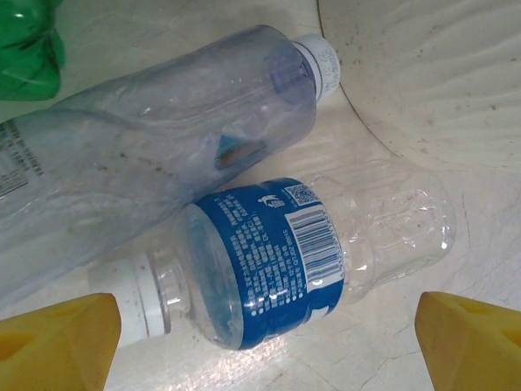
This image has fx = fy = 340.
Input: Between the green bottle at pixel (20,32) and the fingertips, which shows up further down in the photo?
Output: In the photo, the fingertips appear further down.
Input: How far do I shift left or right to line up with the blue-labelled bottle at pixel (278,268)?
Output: About 0.4 centimetres to the right.
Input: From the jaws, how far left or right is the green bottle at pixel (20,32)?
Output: For the green bottle at pixel (20,32): 7.2 centimetres to the left.
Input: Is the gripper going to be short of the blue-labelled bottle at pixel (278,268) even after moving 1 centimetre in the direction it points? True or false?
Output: true
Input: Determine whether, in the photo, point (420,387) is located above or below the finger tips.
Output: In the photo, point (420,387) is below the finger tips.
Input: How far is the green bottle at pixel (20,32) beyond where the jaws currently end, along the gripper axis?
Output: The green bottle at pixel (20,32): 4.1 centimetres.
